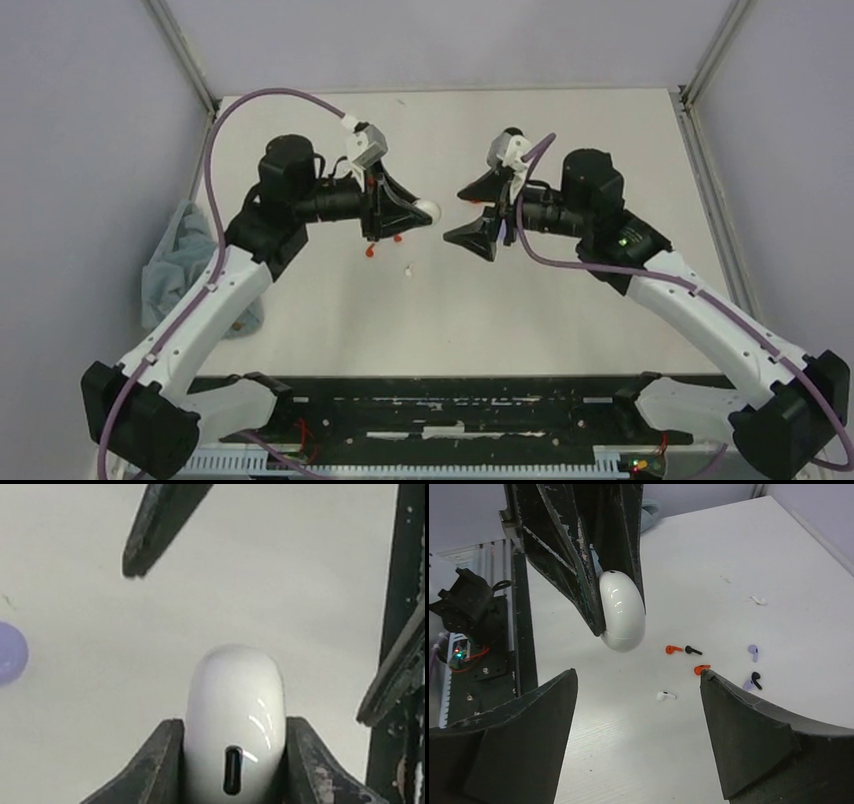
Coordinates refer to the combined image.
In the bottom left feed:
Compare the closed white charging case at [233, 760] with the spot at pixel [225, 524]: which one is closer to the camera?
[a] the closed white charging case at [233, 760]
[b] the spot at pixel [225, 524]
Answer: a
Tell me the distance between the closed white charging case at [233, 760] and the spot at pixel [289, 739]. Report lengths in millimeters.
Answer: 15 millimeters.
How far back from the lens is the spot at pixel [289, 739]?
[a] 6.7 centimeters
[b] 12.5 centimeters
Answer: b
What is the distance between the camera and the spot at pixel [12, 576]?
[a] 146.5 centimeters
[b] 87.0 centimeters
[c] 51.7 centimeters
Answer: c
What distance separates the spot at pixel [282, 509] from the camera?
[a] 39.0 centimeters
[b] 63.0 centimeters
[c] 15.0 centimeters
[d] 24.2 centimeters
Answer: b
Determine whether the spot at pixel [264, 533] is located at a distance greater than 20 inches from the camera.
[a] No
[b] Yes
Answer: b
